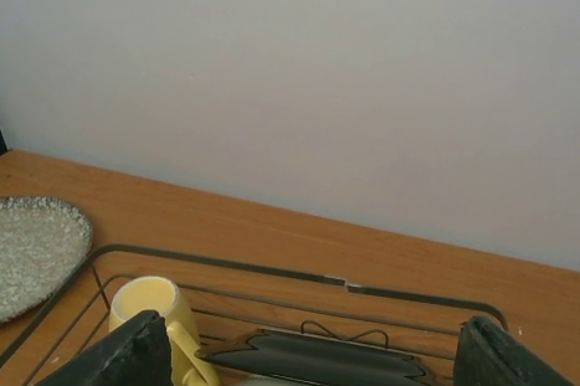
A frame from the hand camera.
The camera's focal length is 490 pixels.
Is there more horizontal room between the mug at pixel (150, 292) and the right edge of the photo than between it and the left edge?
yes
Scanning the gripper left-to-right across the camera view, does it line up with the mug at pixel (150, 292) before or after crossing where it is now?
before
